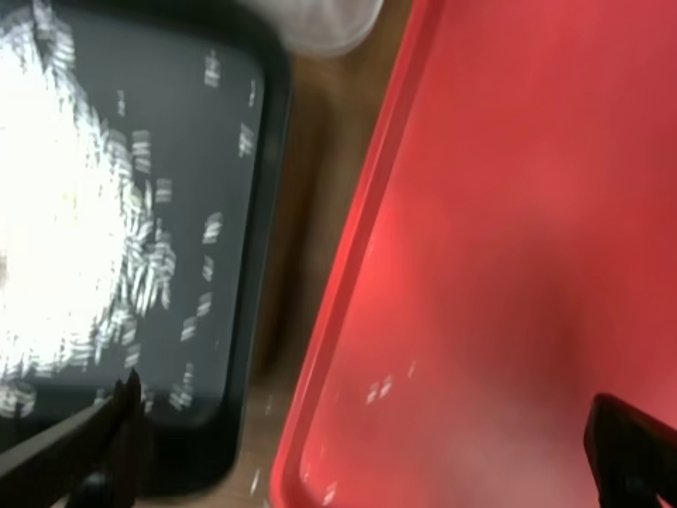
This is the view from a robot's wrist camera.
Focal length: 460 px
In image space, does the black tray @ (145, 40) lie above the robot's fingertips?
Yes.

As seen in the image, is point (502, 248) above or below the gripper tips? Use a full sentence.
Point (502, 248) appears above the gripper tips in the image.

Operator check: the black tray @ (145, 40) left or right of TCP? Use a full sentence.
With respect to the fingers, the black tray @ (145, 40) is located on the left.

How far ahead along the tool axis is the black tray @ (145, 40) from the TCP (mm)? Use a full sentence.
The approach-axis offset between the TCP and the black tray @ (145, 40) is 115 millimeters.

